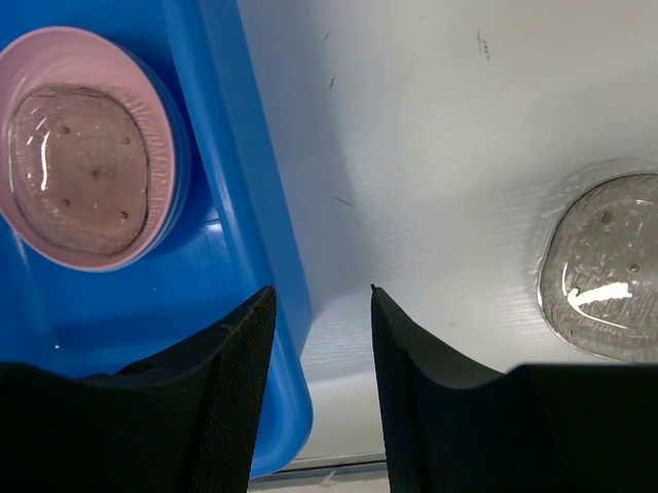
Figure out whether point (148, 307) or point (621, 20) is nearer the camera.
=> point (621, 20)
Point (587, 250) closer than point (219, 174)?
=> no
Judge whether point (131, 415) lies more than 0.03 meters away from the camera.
=> yes
Give me the range from the camera to point (204, 233). (Unit: m) Just the number.
=> 0.374
Tell me if point (521, 354) is beyond 0.8 meters from the camera.
=> no
